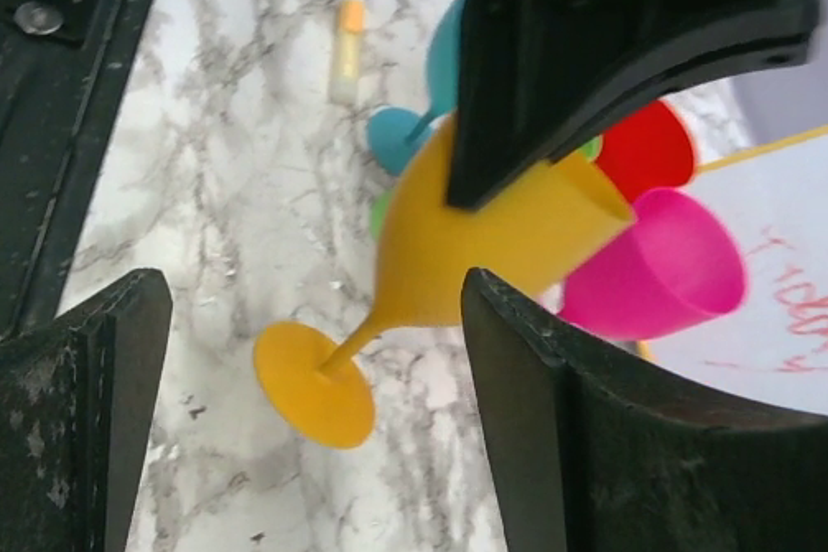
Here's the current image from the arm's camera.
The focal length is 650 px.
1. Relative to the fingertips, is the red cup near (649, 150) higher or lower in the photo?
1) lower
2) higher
2) higher
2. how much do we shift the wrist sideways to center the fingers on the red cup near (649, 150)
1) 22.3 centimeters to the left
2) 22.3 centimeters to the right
2) 22.3 centimeters to the right
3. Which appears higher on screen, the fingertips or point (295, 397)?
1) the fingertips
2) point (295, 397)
1) the fingertips
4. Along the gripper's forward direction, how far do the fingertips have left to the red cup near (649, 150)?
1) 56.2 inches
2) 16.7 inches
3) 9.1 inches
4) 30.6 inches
3) 9.1 inches
